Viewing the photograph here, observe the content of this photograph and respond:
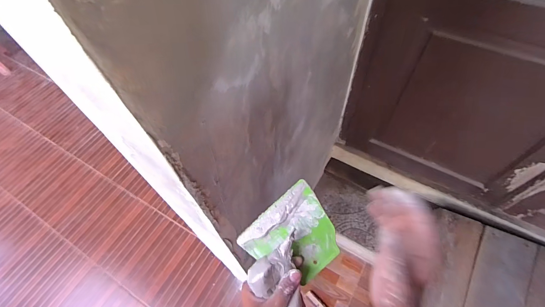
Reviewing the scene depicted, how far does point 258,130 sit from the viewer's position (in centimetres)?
51.9

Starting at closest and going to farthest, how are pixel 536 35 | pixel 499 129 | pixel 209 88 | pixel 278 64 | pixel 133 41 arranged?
pixel 133 41, pixel 209 88, pixel 278 64, pixel 536 35, pixel 499 129

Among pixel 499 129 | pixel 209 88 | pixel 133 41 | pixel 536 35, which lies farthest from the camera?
pixel 499 129

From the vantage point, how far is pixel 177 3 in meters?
0.247

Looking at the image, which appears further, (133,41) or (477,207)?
(477,207)

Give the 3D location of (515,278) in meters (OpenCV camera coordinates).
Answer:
(1.074, 0.552, 1.232)

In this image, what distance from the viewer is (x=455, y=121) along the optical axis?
1143 millimetres

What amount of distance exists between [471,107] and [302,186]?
103.1 centimetres

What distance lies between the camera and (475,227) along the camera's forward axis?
125.0 cm

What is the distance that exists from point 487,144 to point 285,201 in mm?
1093

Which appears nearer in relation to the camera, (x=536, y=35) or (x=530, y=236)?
(x=536, y=35)

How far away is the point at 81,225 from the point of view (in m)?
1.669

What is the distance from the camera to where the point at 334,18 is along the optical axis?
652 millimetres

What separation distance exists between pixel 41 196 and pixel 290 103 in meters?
1.929

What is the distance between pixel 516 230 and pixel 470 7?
1.050m

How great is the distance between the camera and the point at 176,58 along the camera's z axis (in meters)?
0.270

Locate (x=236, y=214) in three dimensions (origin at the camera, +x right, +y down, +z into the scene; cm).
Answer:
(-7.8, 13.1, 60.4)

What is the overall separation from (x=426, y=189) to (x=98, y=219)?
6.086 ft

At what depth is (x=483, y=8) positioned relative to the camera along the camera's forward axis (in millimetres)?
891

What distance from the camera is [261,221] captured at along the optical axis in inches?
15.60

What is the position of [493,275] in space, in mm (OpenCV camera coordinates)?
(975, 536, 1231)

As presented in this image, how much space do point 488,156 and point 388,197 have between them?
1.083 metres
